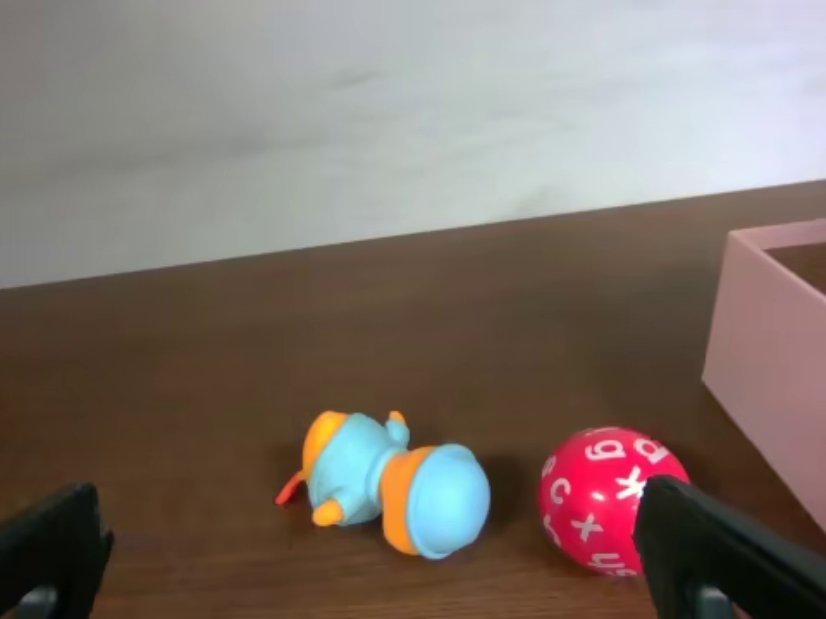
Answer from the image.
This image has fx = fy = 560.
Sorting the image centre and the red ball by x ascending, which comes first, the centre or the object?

the centre

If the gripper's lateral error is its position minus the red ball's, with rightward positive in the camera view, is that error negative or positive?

negative

